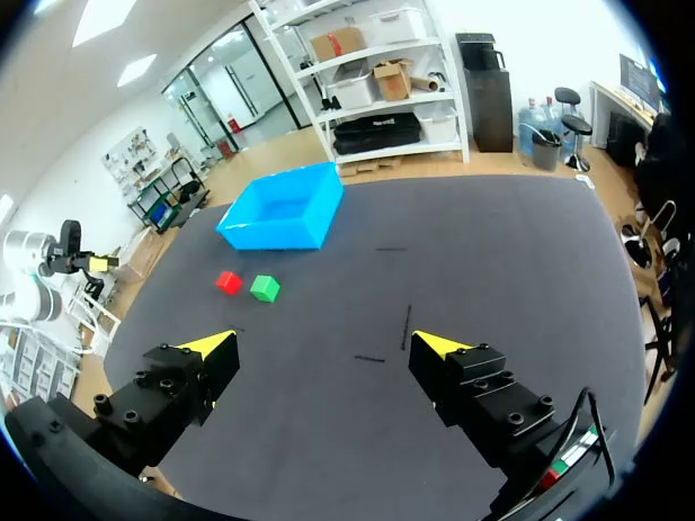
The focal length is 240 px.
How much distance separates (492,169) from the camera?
141.0cm

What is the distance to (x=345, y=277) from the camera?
346 mm

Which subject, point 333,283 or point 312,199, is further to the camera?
point 312,199

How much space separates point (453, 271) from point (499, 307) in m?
0.08

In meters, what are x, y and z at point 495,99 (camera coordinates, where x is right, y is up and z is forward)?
(1.086, 1.132, 1.168)

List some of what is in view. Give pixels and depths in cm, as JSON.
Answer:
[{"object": "green cube", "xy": [266, 289], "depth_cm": 34.5}]

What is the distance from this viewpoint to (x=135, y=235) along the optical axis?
110.10 inches

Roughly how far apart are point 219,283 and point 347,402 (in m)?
0.31

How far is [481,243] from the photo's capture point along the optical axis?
0.30 metres

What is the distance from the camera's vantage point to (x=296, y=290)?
0.36 meters

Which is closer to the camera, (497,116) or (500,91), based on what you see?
(500,91)

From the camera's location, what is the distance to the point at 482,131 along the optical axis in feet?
4.64

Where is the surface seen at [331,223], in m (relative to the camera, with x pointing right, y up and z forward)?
(-0.028, 0.068, 0.431)

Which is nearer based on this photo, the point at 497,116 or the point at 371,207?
the point at 371,207

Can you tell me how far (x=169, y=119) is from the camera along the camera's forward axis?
302.6cm

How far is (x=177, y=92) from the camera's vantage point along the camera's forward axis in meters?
2.79

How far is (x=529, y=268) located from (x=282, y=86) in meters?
3.98

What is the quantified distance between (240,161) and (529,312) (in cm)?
404.6
